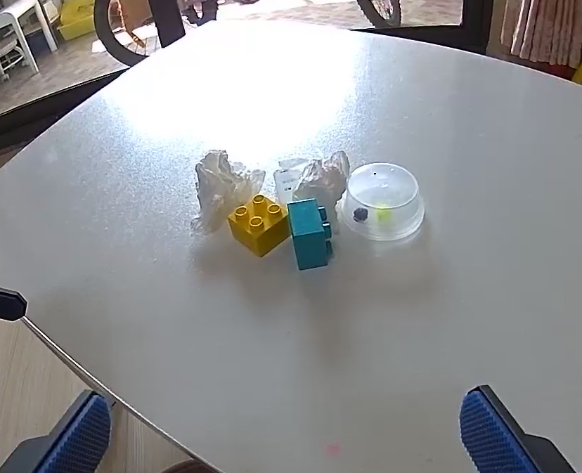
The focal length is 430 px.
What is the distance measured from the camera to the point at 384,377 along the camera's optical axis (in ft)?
0.72

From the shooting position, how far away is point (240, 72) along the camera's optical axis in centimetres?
50.6

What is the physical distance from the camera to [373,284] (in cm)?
26.4

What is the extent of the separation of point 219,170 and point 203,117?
0.15 m

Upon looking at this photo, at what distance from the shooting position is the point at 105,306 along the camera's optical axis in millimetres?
277

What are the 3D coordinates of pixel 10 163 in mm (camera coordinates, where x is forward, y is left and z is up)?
(450, 345, 98)

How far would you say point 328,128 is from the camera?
389 millimetres

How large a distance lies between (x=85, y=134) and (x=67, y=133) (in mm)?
36

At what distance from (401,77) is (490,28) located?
4.079 feet

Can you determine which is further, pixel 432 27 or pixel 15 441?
pixel 432 27

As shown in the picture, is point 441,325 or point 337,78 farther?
point 337,78

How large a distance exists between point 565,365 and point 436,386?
0.08 meters

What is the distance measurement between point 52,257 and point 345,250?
236mm

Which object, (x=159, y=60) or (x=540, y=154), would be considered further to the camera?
(x=159, y=60)

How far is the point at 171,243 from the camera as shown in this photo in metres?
0.31

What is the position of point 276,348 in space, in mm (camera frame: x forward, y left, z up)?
(241, 8, -63)

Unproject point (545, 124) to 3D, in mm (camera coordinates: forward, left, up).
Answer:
(370, -254, 118)

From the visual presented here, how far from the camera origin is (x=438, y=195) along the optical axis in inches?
12.31

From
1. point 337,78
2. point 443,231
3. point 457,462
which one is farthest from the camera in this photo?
point 337,78

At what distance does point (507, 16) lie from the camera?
118.0 centimetres

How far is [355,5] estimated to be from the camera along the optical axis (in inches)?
76.51

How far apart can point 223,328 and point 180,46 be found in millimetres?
521

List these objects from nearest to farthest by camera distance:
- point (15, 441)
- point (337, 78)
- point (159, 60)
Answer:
point (337, 78) < point (159, 60) < point (15, 441)
